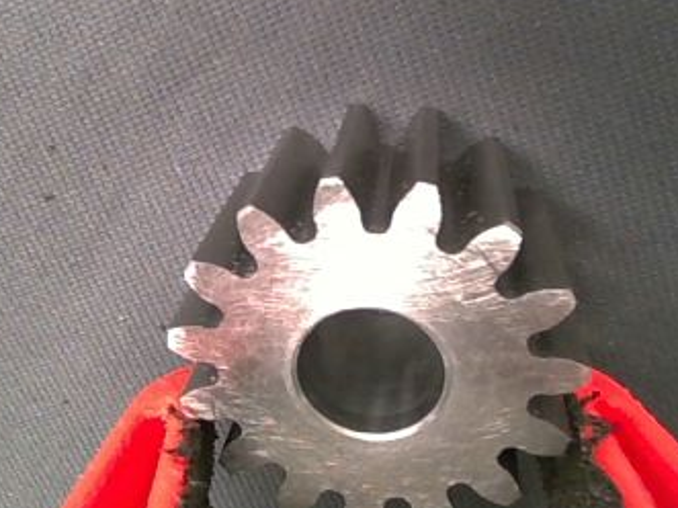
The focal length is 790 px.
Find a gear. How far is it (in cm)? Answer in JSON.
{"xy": [382, 373], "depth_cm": 8.6}
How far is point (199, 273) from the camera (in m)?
0.076
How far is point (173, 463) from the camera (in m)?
0.078
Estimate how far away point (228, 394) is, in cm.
8.0
